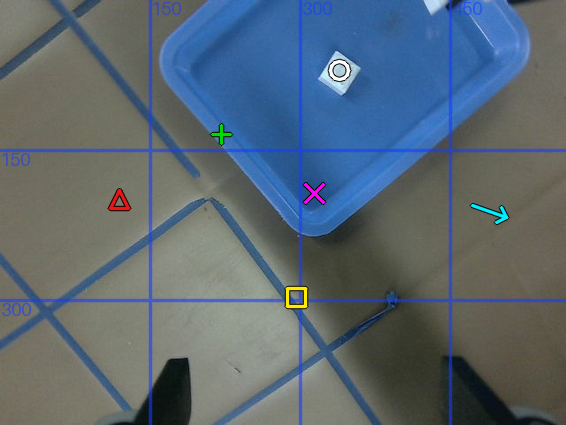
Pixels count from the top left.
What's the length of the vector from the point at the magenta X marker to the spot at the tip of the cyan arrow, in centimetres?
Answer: around 23.9 cm
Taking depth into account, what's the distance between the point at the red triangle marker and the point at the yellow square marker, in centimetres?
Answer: around 23.9 cm
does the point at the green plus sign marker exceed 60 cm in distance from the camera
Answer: no
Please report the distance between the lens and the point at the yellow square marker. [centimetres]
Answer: around 50.0 cm
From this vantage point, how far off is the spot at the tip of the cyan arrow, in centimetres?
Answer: around 50.1 cm
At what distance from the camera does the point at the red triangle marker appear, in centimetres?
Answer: around 47.4 cm
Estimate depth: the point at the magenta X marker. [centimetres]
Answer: around 48.3 cm
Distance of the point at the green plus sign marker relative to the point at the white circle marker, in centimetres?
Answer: around 14.7 cm
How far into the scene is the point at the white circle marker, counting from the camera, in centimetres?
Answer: around 45.1 cm
